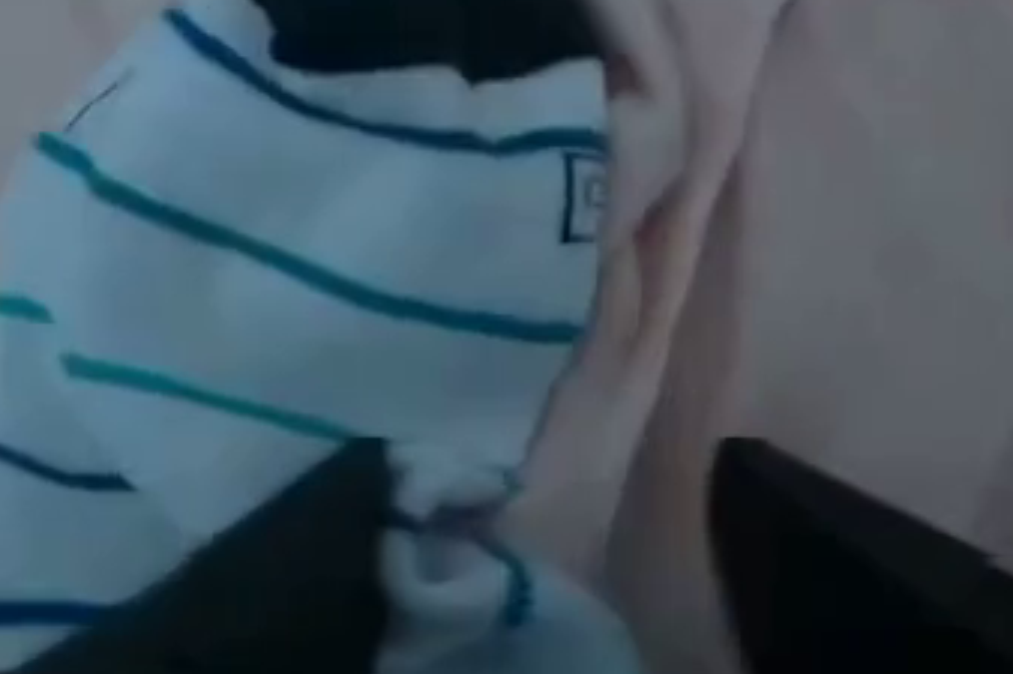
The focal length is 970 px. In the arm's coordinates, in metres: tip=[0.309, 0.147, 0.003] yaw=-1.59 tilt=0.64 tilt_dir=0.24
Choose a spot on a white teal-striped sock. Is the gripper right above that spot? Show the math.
White teal-striped sock: at (307, 337)
Where the gripper would land: (555, 474)
Gap right in the image ≈ -0.024 m
Gap up in the image ≈ 0.014 m
Image right, in the arm's axes = (cos(yaw), sin(yaw)) = (cos(-1.59), sin(-1.59)) = (-0.019, -1.000)
Image up, in the arm's axes = (-sin(yaw), cos(yaw)) = (1.000, -0.019)
Move = gap right × image right + gap up × image up = -0.024 × (-0.019, -1.000) + 0.014 × (1.000, -0.019) = (0.014, 0.024) m
Goal = tip + move = (0.309, 0.147) + (0.014, 0.024) = (0.323, 0.171) m
Length of the move = √(0.014² + 0.024²) = 0.028 m
Lined up (within 0.02 m)? 0.028 ≥ 0.02, so no
